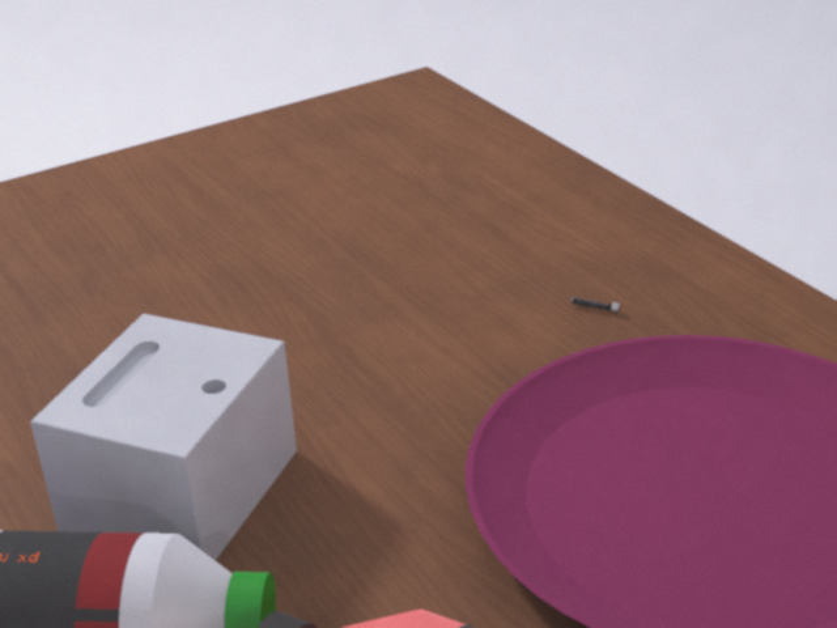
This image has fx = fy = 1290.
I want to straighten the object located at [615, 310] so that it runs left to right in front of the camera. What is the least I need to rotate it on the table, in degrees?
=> 23
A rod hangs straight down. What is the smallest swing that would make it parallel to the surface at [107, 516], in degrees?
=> 0
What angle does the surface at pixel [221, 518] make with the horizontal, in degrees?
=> 90
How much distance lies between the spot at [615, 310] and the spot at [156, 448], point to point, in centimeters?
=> 28
